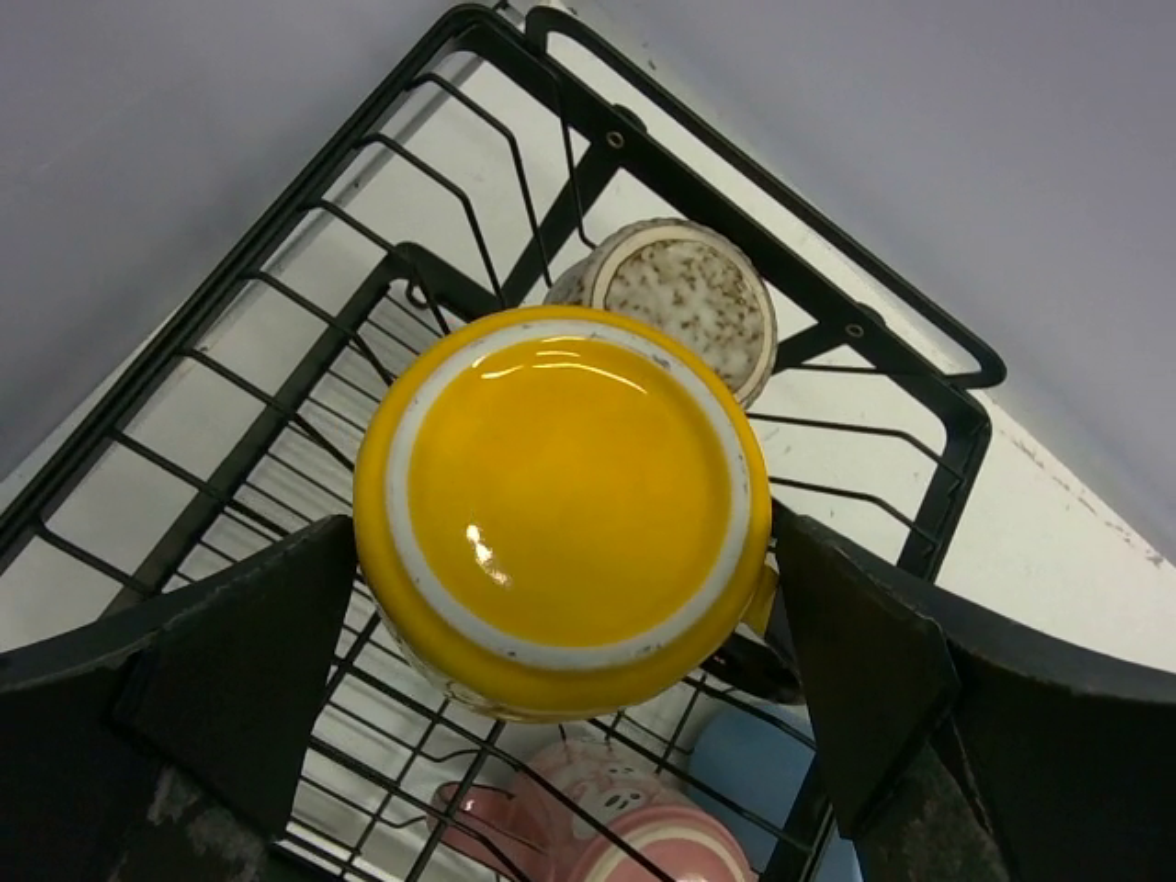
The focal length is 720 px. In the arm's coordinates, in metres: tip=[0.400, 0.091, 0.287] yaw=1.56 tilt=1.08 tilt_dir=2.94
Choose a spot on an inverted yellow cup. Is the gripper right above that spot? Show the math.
Inverted yellow cup: at (561, 498)
Going straight down, the gripper lands at: (560, 564)
Error right in the picture ≈ -0.004 m
Error up in the picture ≈ 0.011 m
Picture right, in the arm's axes = (cos(yaw), sin(yaw)) = (cos(1.56), sin(1.56)) = (0.011, 1.000)
Picture up, in the arm's axes = (-sin(yaw), cos(yaw)) = (-1.000, 0.011)
Move = error right * picture right + error up * picture up = -0.004 * (0.011, 1.000) + 0.011 * (-1.000, 0.011) = (-0.011, -0.004) m
New position = tip + move = (0.400, 0.091) + (-0.011, -0.004) = (0.389, 0.087) m
Length of the move = sqrt((-0.011)^2 + (-0.004)^2) = 0.012 m
Lined up (within 0.02 m)? 0.012 < 0.02, so yes
